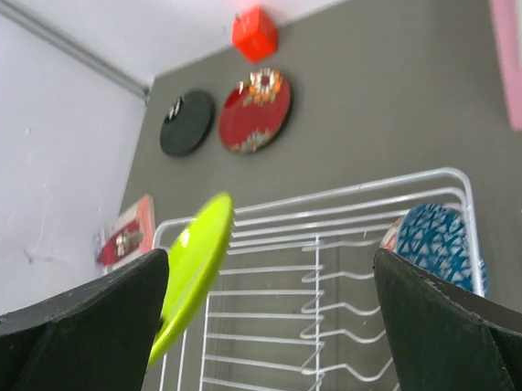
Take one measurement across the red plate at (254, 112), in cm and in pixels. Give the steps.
Real span ≈ 15.7 cm
Edge pixels: (235, 151), (275, 70)
Span in pixels = √((275 - 235)² + (151 - 70)²) = 90 px
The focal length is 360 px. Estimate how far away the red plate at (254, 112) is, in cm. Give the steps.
Depth = focal length × real span / span in pixels = 360 × 15.7 / 90 = 62.8 cm
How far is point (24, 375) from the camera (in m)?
0.063
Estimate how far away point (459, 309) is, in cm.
8.5
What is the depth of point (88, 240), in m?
0.827
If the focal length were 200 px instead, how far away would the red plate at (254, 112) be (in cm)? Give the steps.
Depth = focal length × real span / span in pixels = 200 × 15.7 / 90 = 34.9 cm
